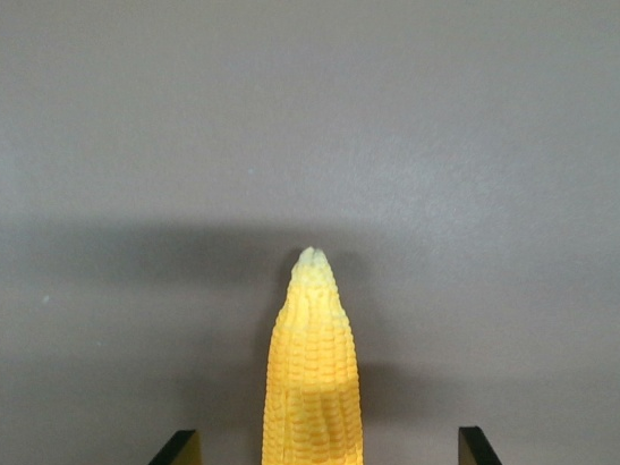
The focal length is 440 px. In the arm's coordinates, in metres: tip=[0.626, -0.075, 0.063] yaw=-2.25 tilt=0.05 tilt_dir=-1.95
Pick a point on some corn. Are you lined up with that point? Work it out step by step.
Corn: pixel (313, 387)
Going straight down, the gripper lands at: (331, 405)
Error right in the picture ≈ -0.008 m
Error up in the picture ≈ 0.009 m
Picture right, in the arm's axes = (cos(yaw), sin(yaw)) = (cos(-2.25), sin(-2.25)) = (-0.628, -0.778)
Picture up, in the arm's axes = (-sin(yaw), cos(yaw)) = (0.778, -0.628)
Move = error right · picture right + error up · picture up = -0.008 · (-0.628, -0.778) + 0.009 · (0.778, -0.628) = (0.012, 0.001) m
New position = tip + move = (0.626, -0.075) + (0.012, 0.001) = (0.638, -0.074) m
Distance to move = √(0.012² + 0.001²) = 0.012 m
Lined up (within 0.02 m)? 0.012 < 0.02, so yes
